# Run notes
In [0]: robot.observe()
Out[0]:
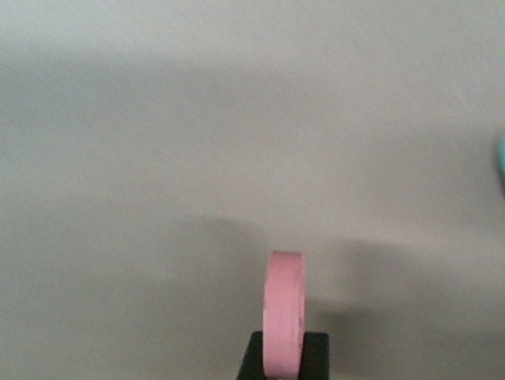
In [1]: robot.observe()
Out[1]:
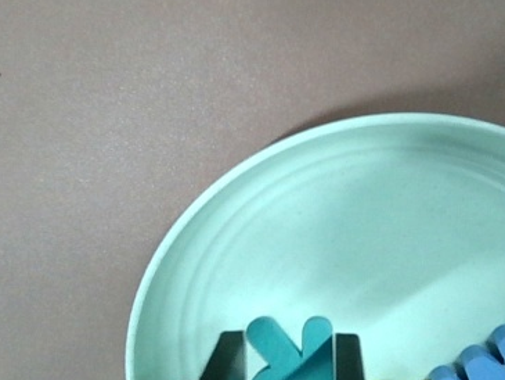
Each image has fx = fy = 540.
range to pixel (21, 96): 21.3 centimeters
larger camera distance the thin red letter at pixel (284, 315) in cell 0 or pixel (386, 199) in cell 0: Pixel (386, 199) in cell 0
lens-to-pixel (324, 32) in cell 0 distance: 16.0 centimeters
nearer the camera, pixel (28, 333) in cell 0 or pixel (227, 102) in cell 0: Pixel (227, 102) in cell 0
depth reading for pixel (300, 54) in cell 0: 16.3 centimeters
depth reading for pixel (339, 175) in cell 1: 19.6 centimeters
